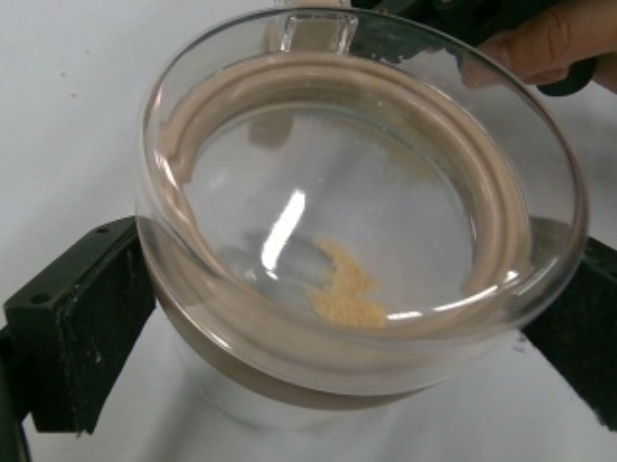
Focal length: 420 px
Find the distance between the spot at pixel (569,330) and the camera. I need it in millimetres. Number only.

84

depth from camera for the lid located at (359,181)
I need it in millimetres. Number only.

97

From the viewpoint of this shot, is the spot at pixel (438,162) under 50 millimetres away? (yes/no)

no

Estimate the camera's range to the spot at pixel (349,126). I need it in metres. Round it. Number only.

0.10

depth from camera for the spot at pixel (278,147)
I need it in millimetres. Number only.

97

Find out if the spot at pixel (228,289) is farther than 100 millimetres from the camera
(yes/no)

no

